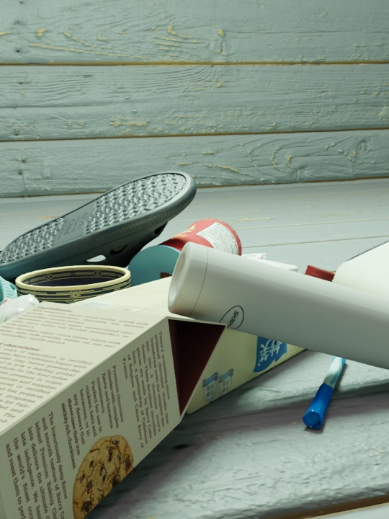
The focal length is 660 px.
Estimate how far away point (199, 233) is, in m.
0.77
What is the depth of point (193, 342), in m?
0.55
